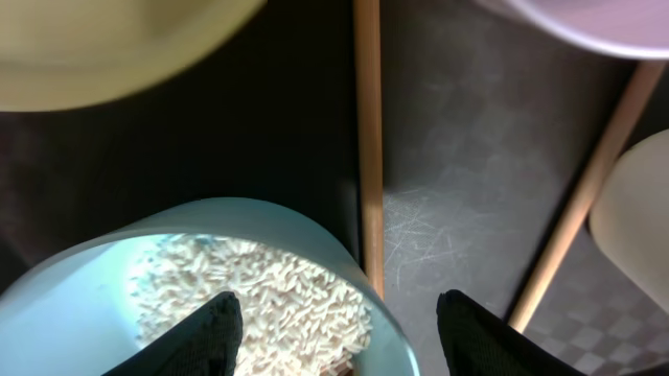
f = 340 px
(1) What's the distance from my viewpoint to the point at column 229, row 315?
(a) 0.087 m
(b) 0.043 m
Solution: (a) 0.087 m
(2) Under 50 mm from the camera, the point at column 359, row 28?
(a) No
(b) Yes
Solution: (a) No
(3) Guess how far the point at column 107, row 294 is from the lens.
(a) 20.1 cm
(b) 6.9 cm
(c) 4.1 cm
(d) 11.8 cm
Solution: (d) 11.8 cm
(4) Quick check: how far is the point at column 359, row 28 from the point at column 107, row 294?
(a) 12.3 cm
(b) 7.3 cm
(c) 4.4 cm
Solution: (a) 12.3 cm
